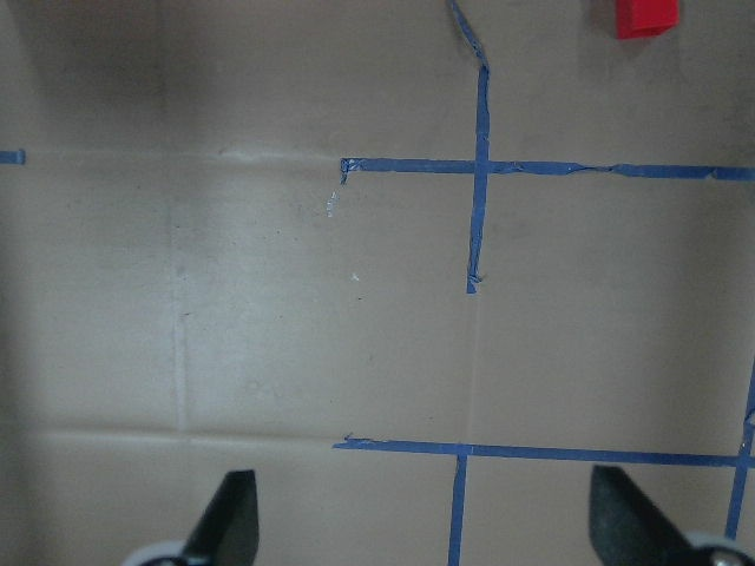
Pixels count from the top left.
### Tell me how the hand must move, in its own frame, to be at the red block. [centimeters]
16.8cm right, 21.5cm up, 24.3cm forward

